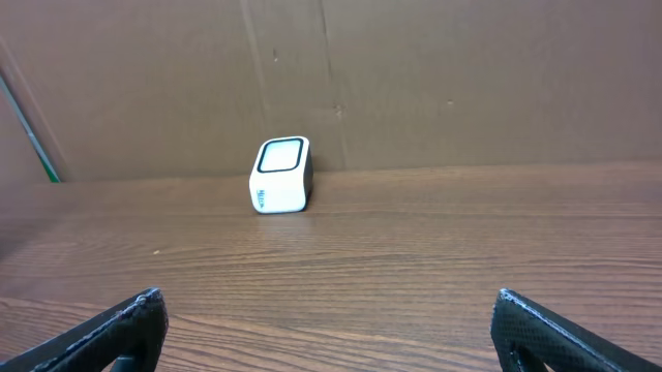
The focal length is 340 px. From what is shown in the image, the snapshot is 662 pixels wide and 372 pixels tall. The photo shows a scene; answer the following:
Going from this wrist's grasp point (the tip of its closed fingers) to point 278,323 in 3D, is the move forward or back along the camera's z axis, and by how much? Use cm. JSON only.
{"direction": "forward", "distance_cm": 24.1}

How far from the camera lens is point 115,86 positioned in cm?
73.5

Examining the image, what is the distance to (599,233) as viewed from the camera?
383mm

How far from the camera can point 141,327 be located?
83mm

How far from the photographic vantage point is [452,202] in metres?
0.497

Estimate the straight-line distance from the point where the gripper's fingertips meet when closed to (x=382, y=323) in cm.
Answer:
24.7

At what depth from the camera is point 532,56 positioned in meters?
0.501

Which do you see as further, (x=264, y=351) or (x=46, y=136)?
(x=46, y=136)

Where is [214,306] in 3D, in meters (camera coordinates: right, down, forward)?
(-0.126, 0.137, 0.373)

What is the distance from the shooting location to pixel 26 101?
0.829 metres

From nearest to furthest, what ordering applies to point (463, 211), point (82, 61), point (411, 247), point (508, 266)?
point (508, 266) → point (411, 247) → point (463, 211) → point (82, 61)

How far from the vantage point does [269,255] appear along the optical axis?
44.5cm

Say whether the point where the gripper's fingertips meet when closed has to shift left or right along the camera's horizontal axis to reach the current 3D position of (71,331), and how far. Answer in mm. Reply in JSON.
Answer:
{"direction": "left", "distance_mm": 51}

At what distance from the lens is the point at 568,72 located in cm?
49.8

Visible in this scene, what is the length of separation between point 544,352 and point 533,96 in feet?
1.830

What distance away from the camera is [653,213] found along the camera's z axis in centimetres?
40.1

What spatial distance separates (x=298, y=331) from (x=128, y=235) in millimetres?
392

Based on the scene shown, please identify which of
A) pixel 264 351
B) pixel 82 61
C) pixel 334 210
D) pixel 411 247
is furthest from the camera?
pixel 82 61

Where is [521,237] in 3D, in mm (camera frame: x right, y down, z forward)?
(233, 64, 399)

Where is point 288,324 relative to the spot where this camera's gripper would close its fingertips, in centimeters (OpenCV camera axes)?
(-3.9, 10.6, 23.9)

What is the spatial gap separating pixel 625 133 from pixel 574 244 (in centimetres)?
27.2

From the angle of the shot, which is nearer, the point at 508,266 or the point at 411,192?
the point at 508,266

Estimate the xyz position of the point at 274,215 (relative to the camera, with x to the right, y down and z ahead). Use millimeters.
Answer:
(-86, 51, 542)

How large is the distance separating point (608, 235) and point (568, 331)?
1.358 ft

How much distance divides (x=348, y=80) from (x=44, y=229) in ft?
2.090

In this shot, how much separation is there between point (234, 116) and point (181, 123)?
5.35 inches

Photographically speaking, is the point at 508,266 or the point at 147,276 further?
the point at 147,276
